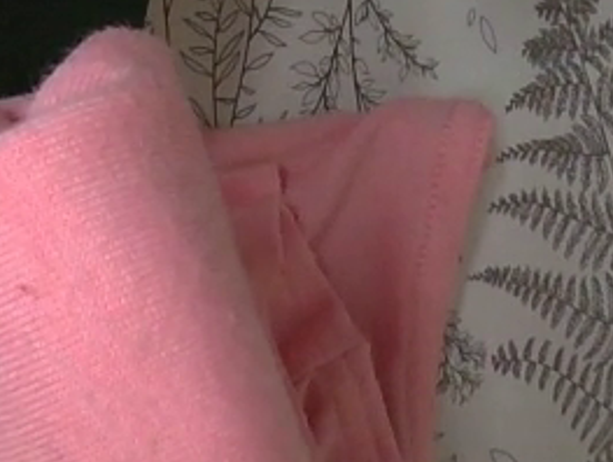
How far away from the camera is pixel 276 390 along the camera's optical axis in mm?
75

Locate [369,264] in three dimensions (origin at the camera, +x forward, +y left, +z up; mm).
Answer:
(202, -14, -8)

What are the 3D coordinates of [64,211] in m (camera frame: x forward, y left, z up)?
(0.067, 0.018, 0.001)

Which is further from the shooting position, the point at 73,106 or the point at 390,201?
the point at 390,201

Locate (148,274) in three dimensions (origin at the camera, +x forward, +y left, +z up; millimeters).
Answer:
(69, 12, -3)

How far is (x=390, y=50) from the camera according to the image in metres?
0.222

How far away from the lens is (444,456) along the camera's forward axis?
0.229 metres

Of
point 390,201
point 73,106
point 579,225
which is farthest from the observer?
point 579,225

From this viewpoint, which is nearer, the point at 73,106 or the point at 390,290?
the point at 73,106

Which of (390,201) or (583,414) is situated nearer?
(390,201)

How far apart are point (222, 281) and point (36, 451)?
20 mm

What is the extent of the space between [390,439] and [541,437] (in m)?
0.060

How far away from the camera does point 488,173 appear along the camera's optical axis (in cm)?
23.4

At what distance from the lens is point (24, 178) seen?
2.65 inches

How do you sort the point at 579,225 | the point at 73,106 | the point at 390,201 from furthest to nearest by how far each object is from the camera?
the point at 579,225, the point at 390,201, the point at 73,106

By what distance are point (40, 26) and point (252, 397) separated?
0.277 ft

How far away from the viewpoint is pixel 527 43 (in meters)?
0.238

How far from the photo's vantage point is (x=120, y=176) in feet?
0.227

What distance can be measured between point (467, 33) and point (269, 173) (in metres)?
0.072

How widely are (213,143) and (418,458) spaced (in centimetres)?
8.9

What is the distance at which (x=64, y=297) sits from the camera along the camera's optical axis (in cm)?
6.8

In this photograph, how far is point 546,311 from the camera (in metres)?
0.242

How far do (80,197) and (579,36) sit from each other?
0.203 metres
